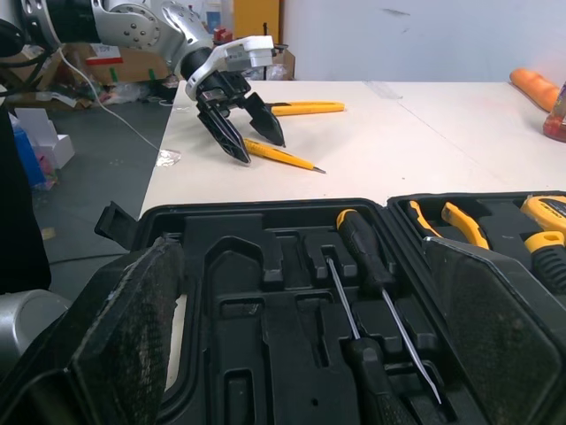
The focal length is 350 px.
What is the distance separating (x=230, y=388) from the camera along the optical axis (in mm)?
181

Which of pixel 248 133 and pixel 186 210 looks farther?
pixel 248 133

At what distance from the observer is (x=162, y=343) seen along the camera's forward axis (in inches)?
3.14

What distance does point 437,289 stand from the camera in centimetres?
9.6

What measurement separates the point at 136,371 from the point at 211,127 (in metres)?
0.359

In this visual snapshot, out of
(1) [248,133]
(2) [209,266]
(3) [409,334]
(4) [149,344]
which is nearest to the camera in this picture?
(4) [149,344]

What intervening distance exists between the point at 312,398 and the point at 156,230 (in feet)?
0.550

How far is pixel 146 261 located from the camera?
77 mm

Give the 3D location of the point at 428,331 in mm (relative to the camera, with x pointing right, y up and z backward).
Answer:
(83, -68, -201)

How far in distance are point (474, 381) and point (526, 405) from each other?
1.6 cm

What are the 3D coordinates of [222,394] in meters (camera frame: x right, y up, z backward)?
(-0.032, -0.092, -0.176)

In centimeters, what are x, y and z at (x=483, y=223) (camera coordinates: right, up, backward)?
(16.2, -0.8, -28.1)

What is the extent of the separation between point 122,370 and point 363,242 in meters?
0.215

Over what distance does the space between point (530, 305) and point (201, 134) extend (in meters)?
0.452

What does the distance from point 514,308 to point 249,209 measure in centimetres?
23.6

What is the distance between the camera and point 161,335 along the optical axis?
0.080 metres

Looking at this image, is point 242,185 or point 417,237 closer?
point 417,237

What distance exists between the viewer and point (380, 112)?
0.584 m

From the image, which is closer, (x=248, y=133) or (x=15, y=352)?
(x=15, y=352)

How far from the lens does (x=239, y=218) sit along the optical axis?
283 mm

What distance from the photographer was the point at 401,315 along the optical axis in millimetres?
211

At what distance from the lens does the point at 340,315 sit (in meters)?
0.208

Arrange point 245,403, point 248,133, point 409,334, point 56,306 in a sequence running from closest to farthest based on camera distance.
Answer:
1. point 245,403
2. point 409,334
3. point 56,306
4. point 248,133
